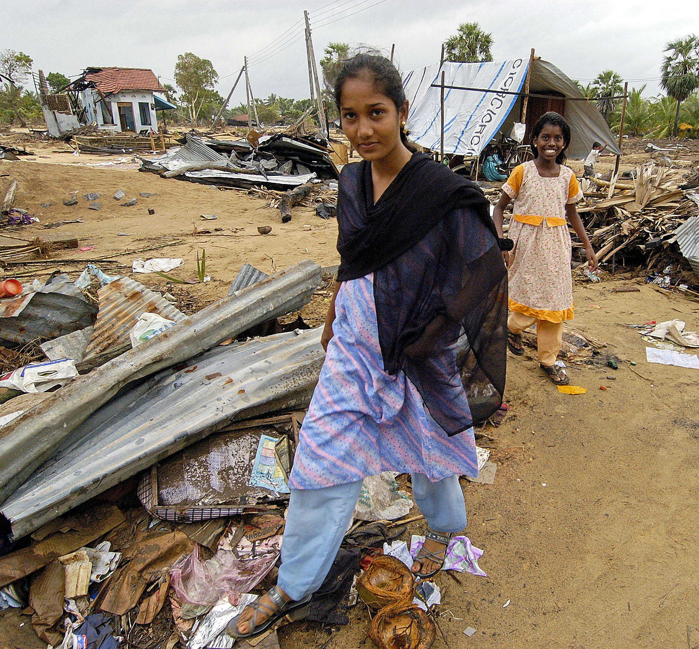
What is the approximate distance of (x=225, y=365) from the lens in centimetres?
246

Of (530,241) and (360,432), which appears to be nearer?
(360,432)

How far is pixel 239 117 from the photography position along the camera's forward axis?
47844 mm

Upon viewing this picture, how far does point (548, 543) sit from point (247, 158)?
14606 millimetres

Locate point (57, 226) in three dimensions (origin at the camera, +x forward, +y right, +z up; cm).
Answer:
(858, -531, 179)

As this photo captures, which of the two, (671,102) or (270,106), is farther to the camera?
(270,106)

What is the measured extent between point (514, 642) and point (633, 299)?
4.23m

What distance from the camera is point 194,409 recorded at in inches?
84.6

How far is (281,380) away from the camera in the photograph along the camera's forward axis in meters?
2.35

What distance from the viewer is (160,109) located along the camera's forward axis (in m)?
30.5

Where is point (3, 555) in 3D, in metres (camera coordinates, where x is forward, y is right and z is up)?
(1.81, -1.33, -0.88)

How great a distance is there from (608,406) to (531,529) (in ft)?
4.30

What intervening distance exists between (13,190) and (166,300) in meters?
8.50

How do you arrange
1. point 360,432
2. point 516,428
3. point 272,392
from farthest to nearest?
point 516,428
point 272,392
point 360,432

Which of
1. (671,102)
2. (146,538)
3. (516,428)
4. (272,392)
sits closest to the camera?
(146,538)

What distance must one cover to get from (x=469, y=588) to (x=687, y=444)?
169cm

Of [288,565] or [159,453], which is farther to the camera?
[159,453]

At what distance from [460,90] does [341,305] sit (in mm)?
12264

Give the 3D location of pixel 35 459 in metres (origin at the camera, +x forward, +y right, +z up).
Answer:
(1.88, -1.25, -0.54)

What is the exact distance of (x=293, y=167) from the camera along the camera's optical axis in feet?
45.8

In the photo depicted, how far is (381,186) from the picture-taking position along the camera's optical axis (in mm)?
1431

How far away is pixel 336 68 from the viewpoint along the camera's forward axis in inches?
55.1

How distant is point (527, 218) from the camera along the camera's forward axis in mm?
3174
